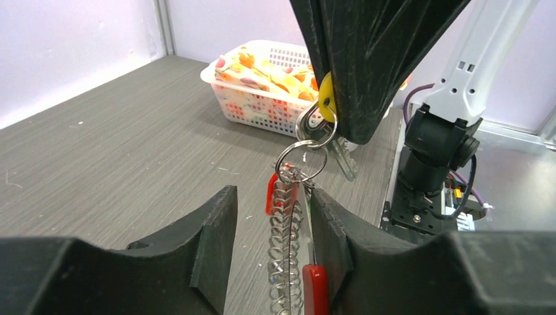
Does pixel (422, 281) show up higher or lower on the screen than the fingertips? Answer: lower
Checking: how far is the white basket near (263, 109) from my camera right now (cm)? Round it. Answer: ~53cm
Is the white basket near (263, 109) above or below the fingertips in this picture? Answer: above
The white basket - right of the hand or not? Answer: no
